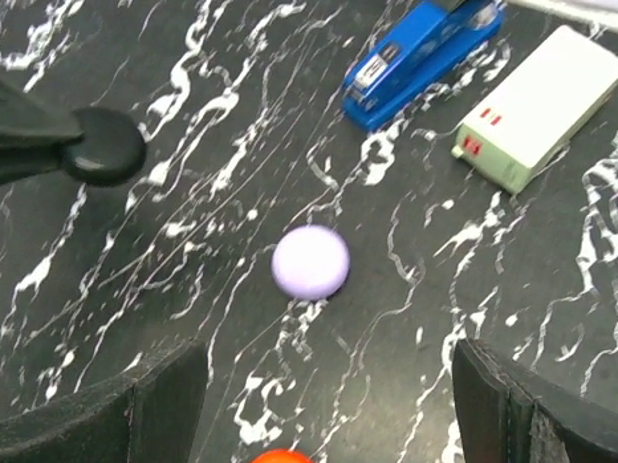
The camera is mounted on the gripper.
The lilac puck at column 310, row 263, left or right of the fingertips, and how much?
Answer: 1.9 cm to the left, roughly.
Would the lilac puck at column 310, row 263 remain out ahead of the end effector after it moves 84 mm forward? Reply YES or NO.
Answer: YES
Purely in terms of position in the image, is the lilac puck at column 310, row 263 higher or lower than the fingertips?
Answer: In the image, the lilac puck at column 310, row 263 appears higher than the fingertips.
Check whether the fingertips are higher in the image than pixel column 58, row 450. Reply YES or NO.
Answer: YES.
